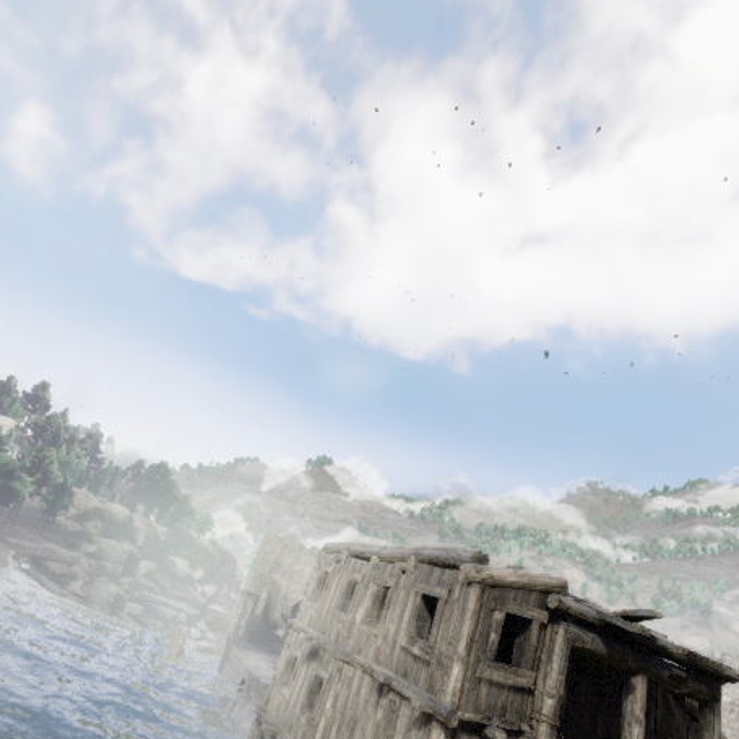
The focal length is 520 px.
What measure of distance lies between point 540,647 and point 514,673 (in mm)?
874

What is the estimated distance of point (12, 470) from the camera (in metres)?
61.7

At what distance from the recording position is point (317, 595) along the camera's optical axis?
17040 millimetres

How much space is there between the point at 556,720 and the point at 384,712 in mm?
3412

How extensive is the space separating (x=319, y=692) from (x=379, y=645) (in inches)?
142

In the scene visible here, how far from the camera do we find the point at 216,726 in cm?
2678

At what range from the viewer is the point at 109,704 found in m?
25.1

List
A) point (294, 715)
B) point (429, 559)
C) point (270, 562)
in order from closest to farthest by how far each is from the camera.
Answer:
point (429, 559)
point (294, 715)
point (270, 562)

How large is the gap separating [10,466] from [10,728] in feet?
176

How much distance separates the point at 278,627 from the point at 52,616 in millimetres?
30728

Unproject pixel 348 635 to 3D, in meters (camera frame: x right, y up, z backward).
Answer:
(-0.63, -7.44, -13.65)

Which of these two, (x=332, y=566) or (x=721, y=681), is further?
(x=332, y=566)

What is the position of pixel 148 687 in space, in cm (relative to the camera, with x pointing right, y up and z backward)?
(-1410, -2050, -3003)

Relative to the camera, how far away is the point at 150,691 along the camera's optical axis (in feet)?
96.7

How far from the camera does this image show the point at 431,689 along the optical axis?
9827 mm

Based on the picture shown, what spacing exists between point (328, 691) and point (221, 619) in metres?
51.7

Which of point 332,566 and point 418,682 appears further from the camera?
point 332,566

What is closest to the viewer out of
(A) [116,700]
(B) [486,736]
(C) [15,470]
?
(B) [486,736]

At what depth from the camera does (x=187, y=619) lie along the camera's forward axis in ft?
203

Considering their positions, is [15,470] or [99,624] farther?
[15,470]

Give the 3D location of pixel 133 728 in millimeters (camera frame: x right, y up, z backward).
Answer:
(-11622, -17860, -22996)

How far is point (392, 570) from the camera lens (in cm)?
1330

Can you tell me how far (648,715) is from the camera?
13.7m
